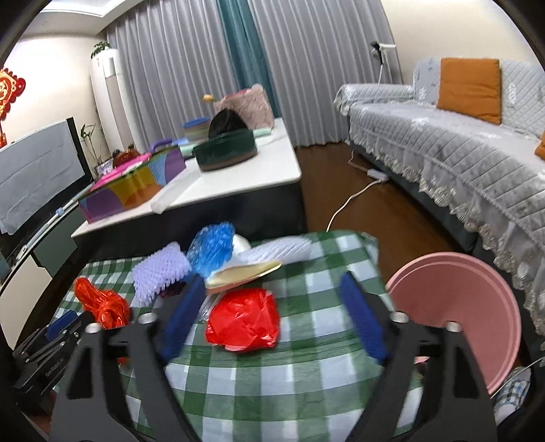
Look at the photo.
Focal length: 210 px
Does point (156, 105) or point (304, 261) sit farther from the camera?
point (156, 105)
For my depth test, please say which of point (324, 182) and point (329, 109) is the farther object.
point (329, 109)
I'd like the distance from the camera to point (447, 282). (Unit: feet)
0.8
